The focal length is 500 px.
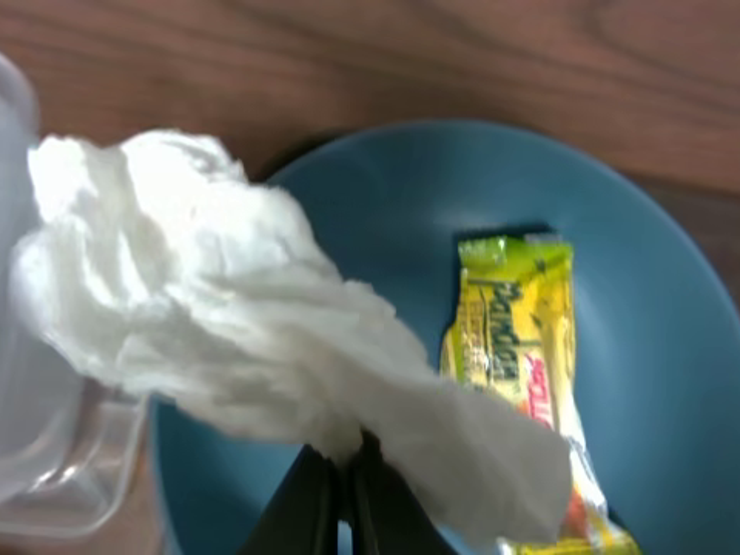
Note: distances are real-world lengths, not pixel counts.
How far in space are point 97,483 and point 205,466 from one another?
0.168 feet

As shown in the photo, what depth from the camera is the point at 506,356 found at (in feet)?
0.663

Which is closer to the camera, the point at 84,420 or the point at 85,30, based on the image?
the point at 84,420

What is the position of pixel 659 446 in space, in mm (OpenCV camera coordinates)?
(107, 63, 192)

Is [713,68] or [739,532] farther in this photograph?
[713,68]

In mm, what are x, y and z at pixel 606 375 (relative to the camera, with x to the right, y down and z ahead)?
(96, 40, 209)

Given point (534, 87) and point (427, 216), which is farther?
point (534, 87)

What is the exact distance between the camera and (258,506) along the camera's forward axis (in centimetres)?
18.4

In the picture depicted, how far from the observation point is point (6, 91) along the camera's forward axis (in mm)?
219

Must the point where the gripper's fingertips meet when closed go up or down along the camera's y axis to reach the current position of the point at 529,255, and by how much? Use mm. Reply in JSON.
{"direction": "up", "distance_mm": 43}

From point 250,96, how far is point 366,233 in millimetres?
90

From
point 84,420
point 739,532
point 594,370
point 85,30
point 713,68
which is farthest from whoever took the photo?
point 713,68

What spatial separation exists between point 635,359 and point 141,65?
9.94 inches

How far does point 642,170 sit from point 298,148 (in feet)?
0.538

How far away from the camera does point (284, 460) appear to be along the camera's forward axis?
0.193 metres

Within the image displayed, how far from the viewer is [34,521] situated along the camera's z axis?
18.0cm

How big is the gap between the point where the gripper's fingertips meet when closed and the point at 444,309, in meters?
0.126

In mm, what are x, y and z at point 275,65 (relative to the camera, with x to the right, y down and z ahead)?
(-46, -102, 238)

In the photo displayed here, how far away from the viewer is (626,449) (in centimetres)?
20.0

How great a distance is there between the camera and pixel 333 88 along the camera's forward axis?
0.238 m

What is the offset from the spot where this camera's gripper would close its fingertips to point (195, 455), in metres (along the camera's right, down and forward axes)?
(-0.053, 0.027, 0.073)

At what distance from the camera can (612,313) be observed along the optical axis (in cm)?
20.5

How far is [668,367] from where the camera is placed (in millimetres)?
192

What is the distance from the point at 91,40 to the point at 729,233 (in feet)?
1.021

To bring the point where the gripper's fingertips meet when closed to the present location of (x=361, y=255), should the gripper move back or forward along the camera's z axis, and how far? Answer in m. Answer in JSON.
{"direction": "forward", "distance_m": 0.114}

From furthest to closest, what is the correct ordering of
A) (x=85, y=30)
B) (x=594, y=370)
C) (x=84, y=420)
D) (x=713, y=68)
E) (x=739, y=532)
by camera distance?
(x=713, y=68), (x=85, y=30), (x=594, y=370), (x=84, y=420), (x=739, y=532)

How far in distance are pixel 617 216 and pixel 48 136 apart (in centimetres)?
24.3
